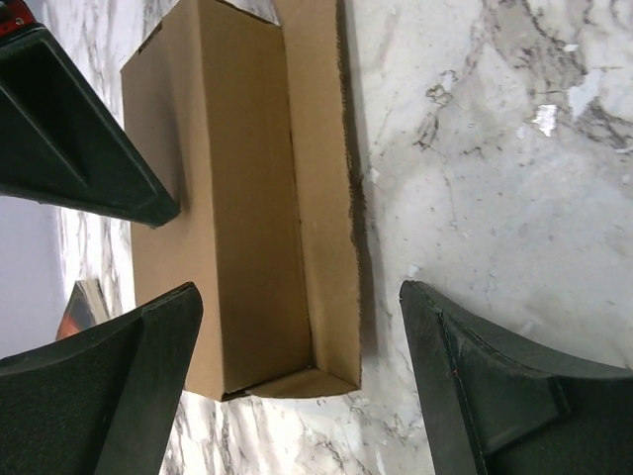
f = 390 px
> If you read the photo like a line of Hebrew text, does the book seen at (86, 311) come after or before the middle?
after
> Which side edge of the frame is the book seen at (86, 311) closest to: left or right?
left
